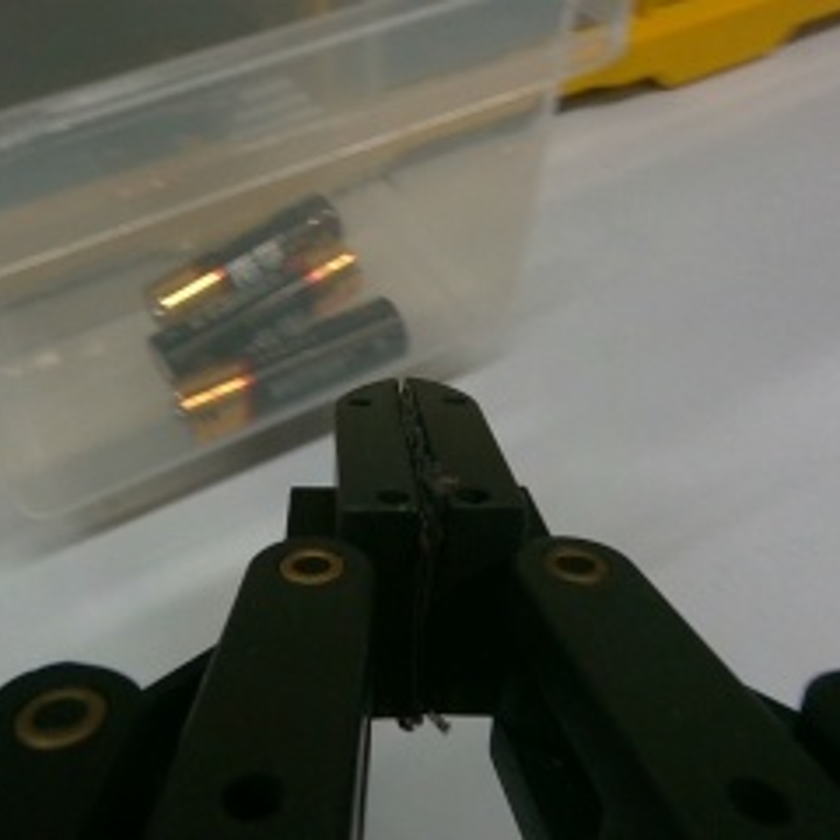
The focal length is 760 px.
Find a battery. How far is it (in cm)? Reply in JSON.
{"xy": [243, 264], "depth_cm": 12.2}
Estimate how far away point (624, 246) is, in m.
0.220
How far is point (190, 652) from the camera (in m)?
0.149
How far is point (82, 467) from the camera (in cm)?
14.2
